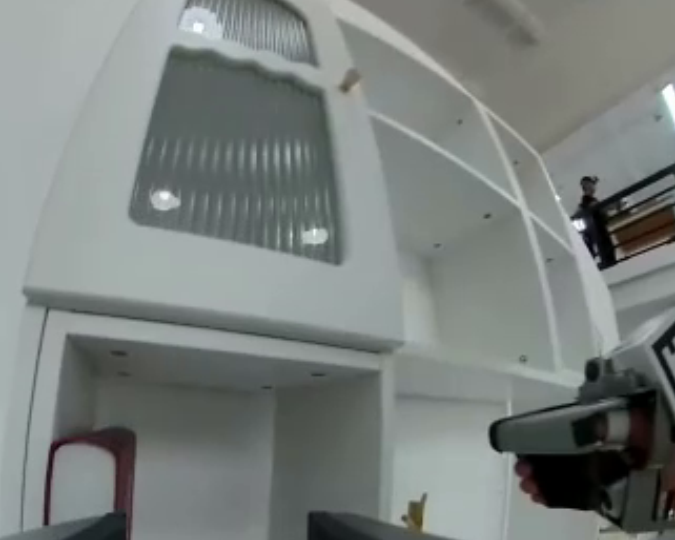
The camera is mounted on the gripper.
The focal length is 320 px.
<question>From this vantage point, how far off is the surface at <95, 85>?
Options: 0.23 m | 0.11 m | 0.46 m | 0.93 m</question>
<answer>0.23 m</answer>
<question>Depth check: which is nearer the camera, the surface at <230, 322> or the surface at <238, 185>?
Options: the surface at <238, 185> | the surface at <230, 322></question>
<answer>the surface at <230, 322></answer>
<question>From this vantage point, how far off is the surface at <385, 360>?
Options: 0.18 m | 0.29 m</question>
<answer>0.29 m</answer>
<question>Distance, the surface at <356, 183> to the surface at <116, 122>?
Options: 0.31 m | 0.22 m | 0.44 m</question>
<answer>0.22 m</answer>
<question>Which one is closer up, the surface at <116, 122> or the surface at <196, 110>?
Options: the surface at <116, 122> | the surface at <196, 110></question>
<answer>the surface at <116, 122></answer>
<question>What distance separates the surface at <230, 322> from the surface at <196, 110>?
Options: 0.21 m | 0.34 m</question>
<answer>0.21 m</answer>
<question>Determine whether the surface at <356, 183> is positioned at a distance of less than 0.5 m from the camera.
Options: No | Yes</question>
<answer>Yes</answer>
